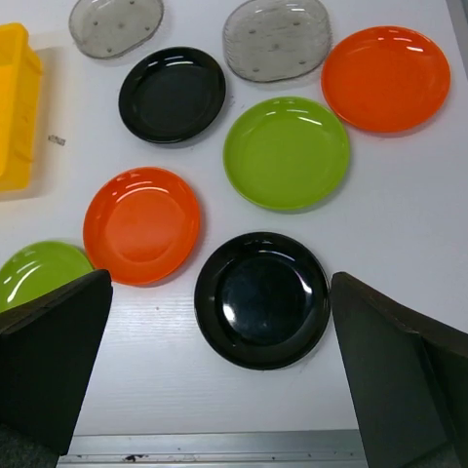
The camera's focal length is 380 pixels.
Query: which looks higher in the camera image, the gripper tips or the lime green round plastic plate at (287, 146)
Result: the lime green round plastic plate at (287, 146)
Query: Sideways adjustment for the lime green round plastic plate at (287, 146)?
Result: right by 7 cm
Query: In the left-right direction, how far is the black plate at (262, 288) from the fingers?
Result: right by 4 cm
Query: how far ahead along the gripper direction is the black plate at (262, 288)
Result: 15 cm
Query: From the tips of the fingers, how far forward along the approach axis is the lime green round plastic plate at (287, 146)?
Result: 31 cm
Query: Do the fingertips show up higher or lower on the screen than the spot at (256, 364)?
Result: higher
